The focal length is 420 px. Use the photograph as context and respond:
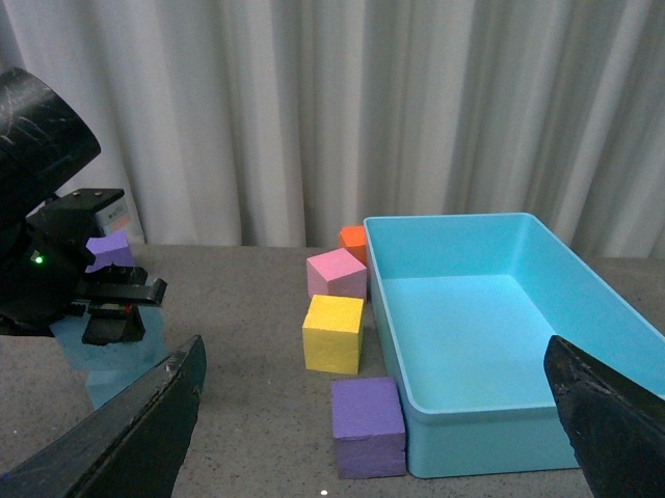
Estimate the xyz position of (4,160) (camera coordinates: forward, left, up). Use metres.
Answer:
(0.212, 0.170, 0.049)

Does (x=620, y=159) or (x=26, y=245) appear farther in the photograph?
(x=620, y=159)

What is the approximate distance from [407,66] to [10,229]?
55.8cm

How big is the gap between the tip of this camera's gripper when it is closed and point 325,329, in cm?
32.9

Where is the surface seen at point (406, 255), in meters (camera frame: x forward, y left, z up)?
(0.608, -0.108, -0.002)

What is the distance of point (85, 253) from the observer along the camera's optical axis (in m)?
0.299

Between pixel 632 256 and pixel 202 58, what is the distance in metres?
0.745

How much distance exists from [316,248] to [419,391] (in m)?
0.341

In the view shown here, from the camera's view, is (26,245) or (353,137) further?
(353,137)

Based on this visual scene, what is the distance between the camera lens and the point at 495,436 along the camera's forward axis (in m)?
0.318

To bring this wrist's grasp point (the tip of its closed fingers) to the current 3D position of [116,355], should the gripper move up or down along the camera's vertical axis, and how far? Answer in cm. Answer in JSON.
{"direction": "down", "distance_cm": 6.4}

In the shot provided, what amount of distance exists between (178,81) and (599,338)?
610mm

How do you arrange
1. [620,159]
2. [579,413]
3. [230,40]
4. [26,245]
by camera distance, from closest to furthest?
[579,413] → [26,245] → [230,40] → [620,159]

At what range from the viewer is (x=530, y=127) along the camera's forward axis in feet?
1.987

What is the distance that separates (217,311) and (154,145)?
285mm

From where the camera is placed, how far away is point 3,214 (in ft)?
0.724

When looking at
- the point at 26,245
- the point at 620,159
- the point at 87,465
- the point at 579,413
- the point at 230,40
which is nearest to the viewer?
the point at 87,465

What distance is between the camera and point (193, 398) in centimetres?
9.2

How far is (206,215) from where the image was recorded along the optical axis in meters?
0.688

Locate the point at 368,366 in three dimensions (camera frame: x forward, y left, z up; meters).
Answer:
(0.464, -0.040, -0.127)

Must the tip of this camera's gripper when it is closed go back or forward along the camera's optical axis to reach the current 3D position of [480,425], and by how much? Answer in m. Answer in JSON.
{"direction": "forward", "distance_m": 0.208}

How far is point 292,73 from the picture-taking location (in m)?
0.590

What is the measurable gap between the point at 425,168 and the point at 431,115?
83mm

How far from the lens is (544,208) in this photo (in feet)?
2.314

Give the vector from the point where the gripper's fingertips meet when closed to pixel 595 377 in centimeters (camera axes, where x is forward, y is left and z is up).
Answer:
(-1.8, -4.5, -0.2)

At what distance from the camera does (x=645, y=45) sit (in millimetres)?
566

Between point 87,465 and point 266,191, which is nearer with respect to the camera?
point 87,465
